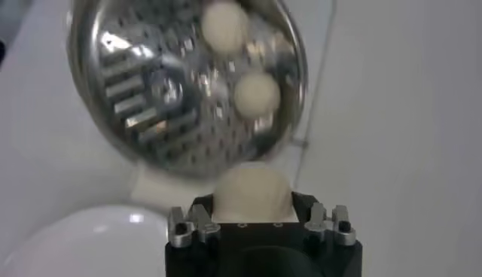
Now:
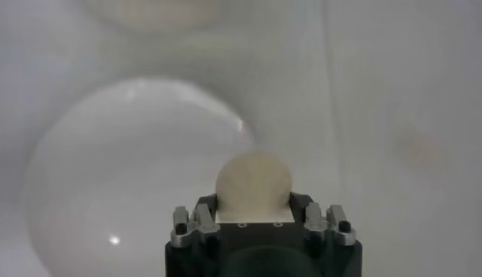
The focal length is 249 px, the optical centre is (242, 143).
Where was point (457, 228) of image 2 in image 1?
out of view
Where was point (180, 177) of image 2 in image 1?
out of view
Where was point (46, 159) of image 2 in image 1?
[25, 249]
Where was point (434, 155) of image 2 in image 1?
out of view
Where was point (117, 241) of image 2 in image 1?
out of view
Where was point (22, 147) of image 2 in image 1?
[12, 231]
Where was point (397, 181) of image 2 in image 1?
out of view
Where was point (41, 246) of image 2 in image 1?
out of view
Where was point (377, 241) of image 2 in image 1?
out of view
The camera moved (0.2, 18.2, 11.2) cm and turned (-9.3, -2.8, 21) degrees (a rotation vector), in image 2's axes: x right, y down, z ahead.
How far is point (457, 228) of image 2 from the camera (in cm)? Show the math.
In image 1: out of view, so can't triangulate
Depth by eye ~ 50.6 cm
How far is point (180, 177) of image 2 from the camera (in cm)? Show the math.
In image 1: out of view, so can't triangulate
Depth by eye ~ 37.3 cm
